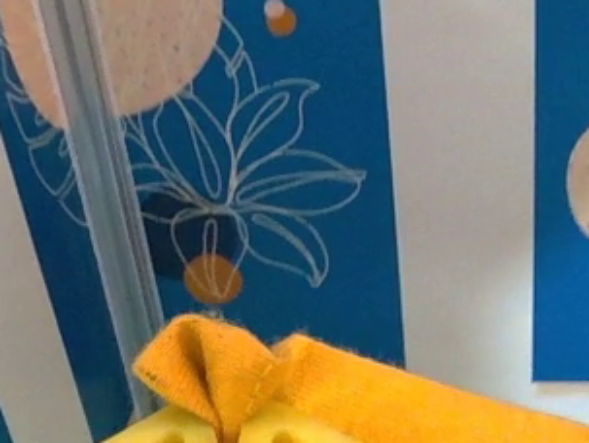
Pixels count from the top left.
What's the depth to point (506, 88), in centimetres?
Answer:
65.9 centimetres
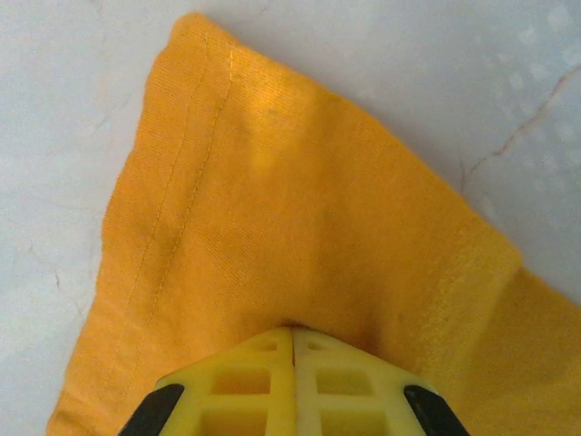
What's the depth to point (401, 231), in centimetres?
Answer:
9.0 centimetres
